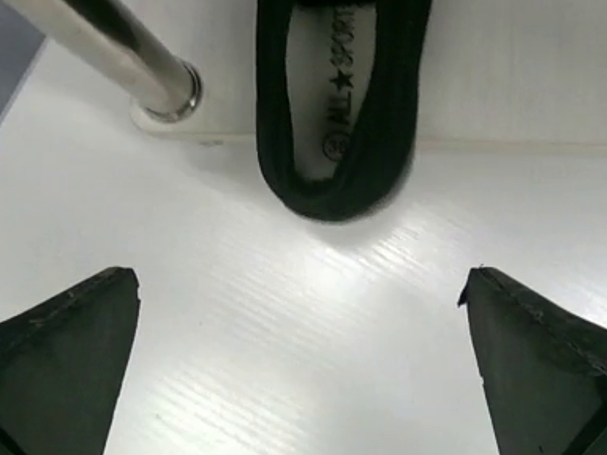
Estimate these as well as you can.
**Which is farther out, the point at (433, 272) or the point at (294, 146)? Answer in JSON.**
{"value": "point at (433, 272)"}

**The point at (437, 353) farther than the point at (361, 67) by, in centimeters? Answer in JSON.**
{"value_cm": 6.9}

**what is distance of the point at (476, 59) to the camera
Use centimeters. Answer in JSON.**
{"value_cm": 26.9}

**Depth order question: does the point at (307, 71) come after the point at (372, 353) going away from the camera? Answer in JSON.**
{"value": false}

